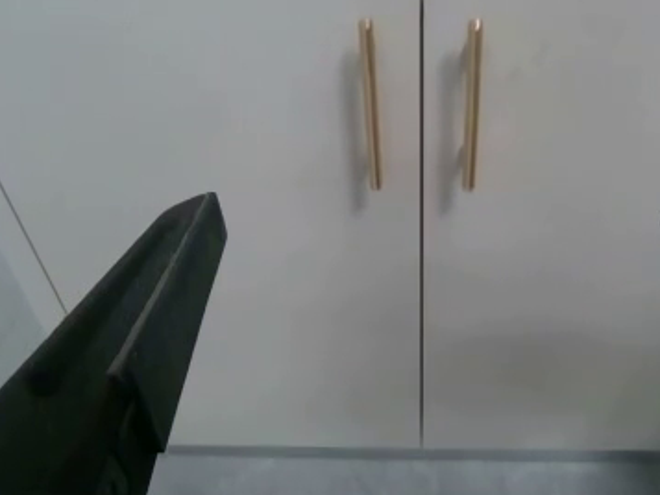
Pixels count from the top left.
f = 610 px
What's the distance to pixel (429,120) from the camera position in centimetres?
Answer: 50.9
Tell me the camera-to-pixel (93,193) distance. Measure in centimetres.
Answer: 60.6
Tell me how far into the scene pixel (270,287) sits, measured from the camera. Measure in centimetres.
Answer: 66.0
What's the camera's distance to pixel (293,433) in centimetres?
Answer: 83.3
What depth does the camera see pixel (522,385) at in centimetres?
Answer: 72.4
